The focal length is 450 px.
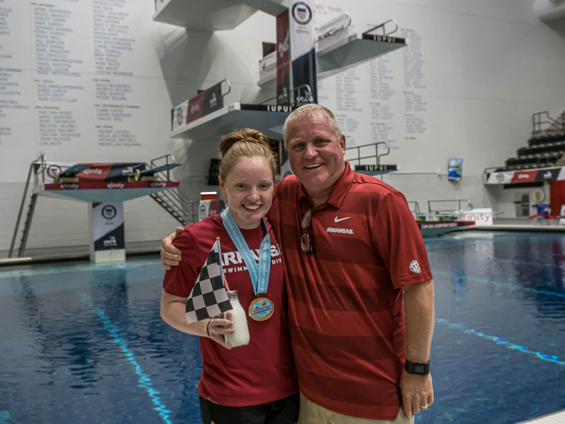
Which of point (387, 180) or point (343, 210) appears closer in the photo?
point (343, 210)

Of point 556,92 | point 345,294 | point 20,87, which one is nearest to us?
point 345,294

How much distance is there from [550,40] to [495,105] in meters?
5.30

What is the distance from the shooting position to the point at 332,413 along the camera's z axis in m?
1.65

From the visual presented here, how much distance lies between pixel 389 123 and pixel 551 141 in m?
8.58

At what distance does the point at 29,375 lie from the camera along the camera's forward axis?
3.78 m

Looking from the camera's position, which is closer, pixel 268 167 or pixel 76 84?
pixel 268 167

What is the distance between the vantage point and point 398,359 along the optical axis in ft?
5.50

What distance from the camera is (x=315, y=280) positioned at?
66.5 inches

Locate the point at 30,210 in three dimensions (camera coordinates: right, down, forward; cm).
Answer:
(-750, -6, 1343)

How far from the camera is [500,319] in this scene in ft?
16.5

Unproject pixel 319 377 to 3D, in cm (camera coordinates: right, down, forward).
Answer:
(14, 61, 165)

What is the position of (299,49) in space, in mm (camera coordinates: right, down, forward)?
(495, -4596, 12758)

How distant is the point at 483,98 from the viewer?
2192cm

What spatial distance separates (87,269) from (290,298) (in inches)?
409

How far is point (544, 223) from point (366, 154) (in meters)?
7.37

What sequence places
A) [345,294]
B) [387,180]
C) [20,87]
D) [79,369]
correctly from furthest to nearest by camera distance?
[387,180] → [20,87] → [79,369] → [345,294]

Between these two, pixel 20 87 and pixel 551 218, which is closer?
pixel 20 87

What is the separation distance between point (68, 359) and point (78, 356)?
0.34ft

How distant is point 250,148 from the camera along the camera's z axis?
5.44ft

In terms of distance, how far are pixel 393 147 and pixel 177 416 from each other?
18279 mm

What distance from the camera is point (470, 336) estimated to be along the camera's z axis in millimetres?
4480

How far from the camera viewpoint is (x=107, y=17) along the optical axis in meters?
15.4
